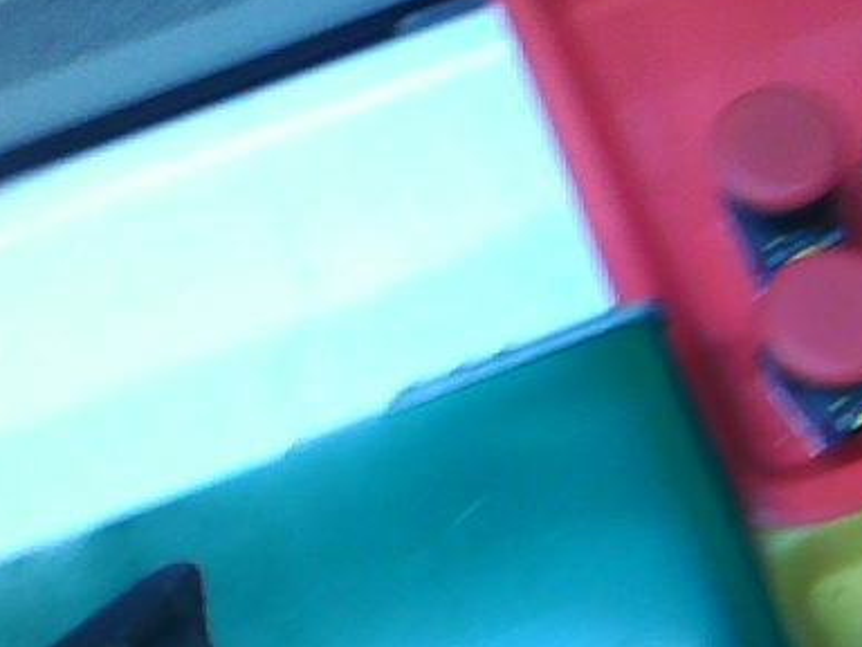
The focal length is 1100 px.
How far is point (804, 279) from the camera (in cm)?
29.1
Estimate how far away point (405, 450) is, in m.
0.30
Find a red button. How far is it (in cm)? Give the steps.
Pixel: (833, 315)
Edge pixels: (816, 257), (849, 386)
Apparent size = √((849 − 816)² + (386 − 257)²) = 133 px
Actual size ≈ 3.5 cm
Depth = focal length × actual size ÷ apparent size = 1100 × 3.5 ÷ 133 = 28.9 cm
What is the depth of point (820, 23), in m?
0.40
